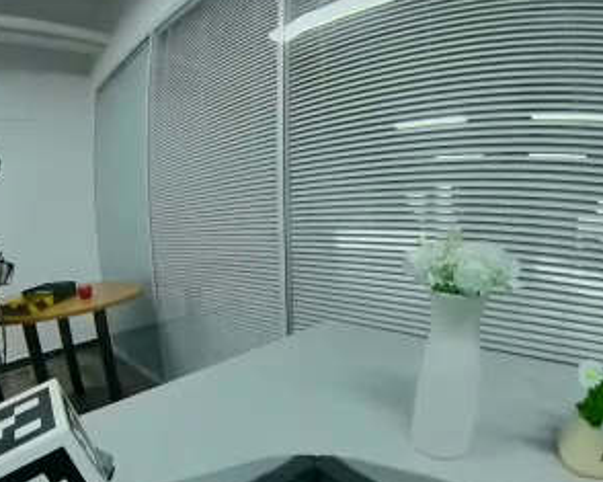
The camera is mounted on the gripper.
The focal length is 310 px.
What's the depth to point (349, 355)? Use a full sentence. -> The distance between the lens and point (349, 355) is 0.74 m.
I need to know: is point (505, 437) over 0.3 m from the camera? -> yes
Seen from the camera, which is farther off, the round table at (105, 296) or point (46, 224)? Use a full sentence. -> Checking the round table at (105, 296) against point (46, 224), the farther from the camera turns out to be point (46, 224).
